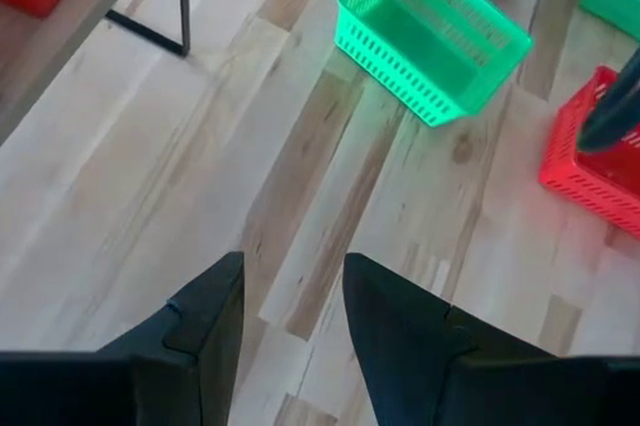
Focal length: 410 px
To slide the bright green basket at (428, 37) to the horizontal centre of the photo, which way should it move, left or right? Left
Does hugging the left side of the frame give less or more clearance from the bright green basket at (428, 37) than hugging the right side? More
